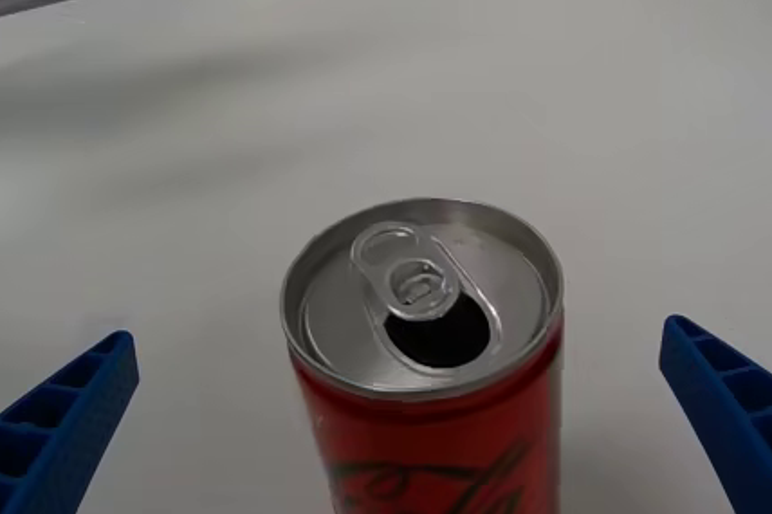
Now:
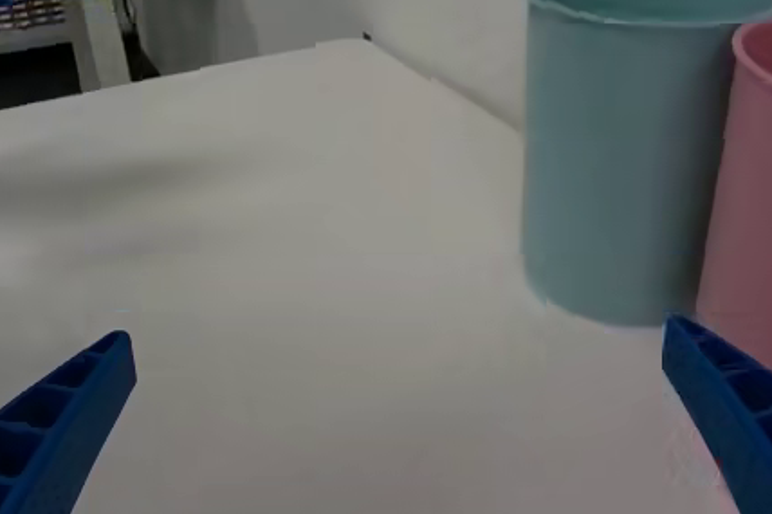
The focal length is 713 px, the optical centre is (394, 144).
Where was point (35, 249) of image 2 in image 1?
[55, 175]
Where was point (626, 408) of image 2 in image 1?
out of view
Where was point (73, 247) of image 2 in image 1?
[112, 169]
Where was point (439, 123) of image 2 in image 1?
out of view
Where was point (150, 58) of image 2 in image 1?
hidden
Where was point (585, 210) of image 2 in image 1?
out of view
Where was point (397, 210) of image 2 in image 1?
[605, 85]
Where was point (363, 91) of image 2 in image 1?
out of view
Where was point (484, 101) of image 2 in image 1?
out of view
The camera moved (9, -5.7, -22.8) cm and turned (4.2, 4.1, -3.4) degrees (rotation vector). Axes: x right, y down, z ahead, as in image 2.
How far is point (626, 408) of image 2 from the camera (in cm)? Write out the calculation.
Same point in image 1: out of view, so can't triangulate
Depth ≈ 43.4 cm
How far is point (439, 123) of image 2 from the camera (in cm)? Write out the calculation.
Same point in image 1: out of view, so can't triangulate
Depth ≈ 81.2 cm
